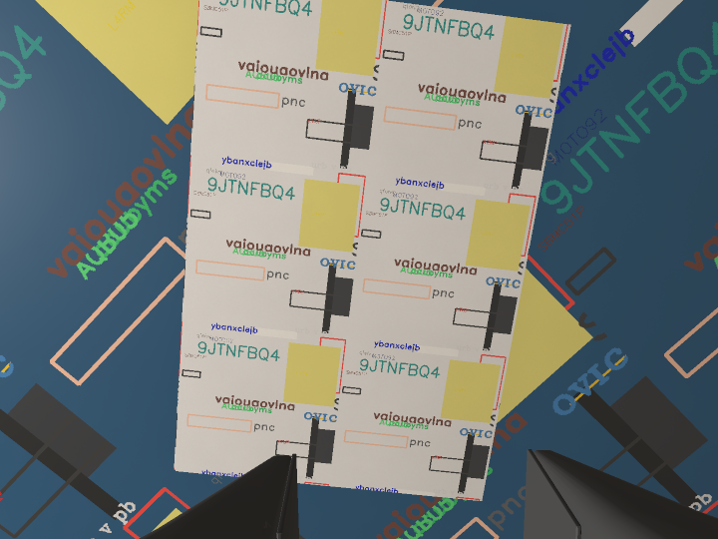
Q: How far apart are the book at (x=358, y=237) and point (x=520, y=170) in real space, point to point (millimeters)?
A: Roughly 70mm.
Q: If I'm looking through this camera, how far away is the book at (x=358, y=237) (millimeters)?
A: Roughly 236mm.
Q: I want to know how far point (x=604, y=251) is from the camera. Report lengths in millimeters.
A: Roughly 248mm.
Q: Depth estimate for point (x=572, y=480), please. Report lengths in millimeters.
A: Roughly 82mm.
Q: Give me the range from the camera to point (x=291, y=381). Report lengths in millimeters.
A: Roughly 249mm.
